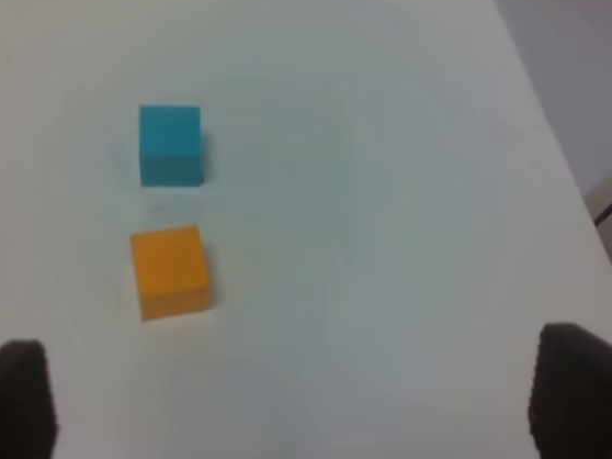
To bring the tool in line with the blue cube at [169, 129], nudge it left.
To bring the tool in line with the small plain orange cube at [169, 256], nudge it left.
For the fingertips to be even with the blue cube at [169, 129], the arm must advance 32.4 cm.
